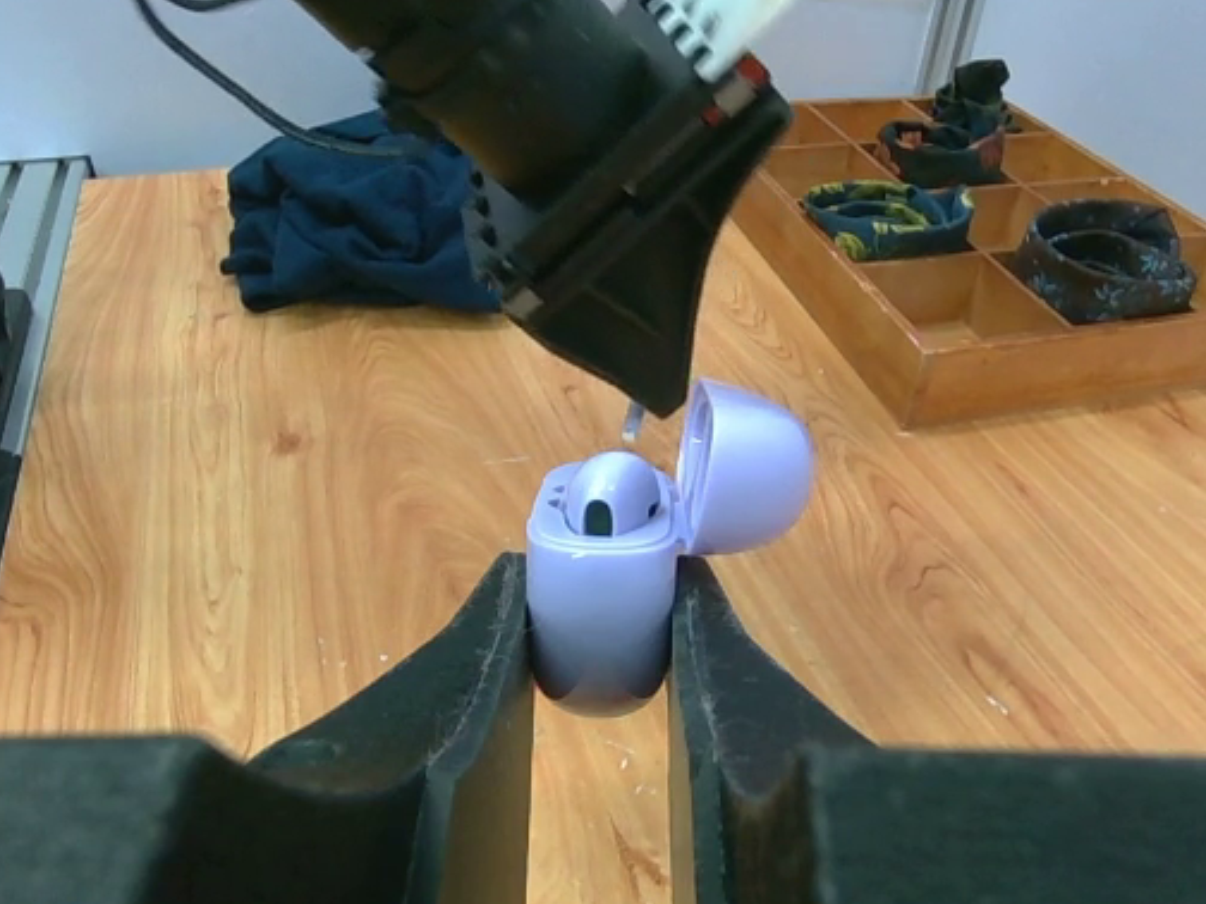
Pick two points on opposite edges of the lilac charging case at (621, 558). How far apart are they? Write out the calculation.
Actual size ~ 4.6 cm
Edges: (534, 665), (755, 396)
Size in the image = sqrt((755 - 534)**2 + (665 - 396)**2) = 348 px
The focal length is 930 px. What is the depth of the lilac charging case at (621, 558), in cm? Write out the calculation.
Distance = focal length * actual size / size in the image = 930 * 4.6 / 348 = 12.3 cm
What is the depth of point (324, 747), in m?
0.075
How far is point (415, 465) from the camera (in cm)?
43.6
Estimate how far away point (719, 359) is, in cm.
52.1
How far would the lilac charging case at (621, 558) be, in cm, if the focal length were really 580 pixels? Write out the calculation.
Distance = focal length * actual size / size in the image = 580 * 4.6 / 348 = 7.7 cm
